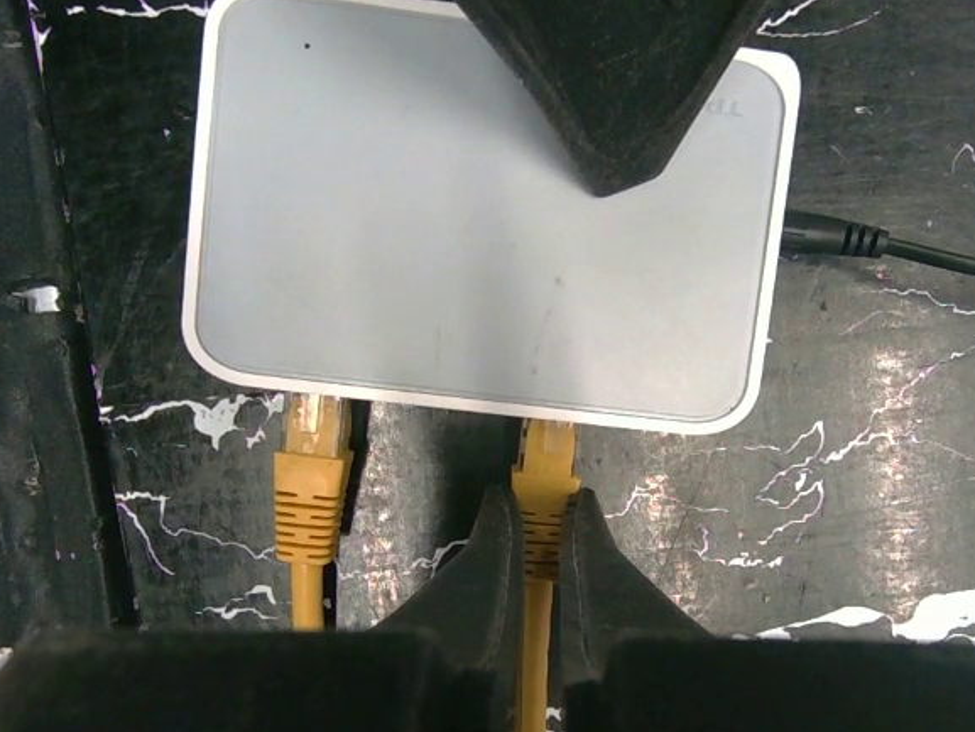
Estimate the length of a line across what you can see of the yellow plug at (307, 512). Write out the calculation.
Real size ≈ 1.2 cm
Edge pixels: (276, 512), (342, 512)
Size in the image = 342 − 276 = 66 px
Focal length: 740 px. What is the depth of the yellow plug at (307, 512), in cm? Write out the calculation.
Distance from the camera = focal length × real size / size in the image = 740 × 1.2 / 66 = 13.5 cm
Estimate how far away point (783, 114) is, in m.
0.128
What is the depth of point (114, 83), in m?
0.142
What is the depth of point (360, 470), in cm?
15.3
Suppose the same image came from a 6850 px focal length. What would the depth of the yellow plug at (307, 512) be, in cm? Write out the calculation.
Distance from the camera = focal length × real size / size in the image = 6850 × 1.2 / 66 = 124.5 cm
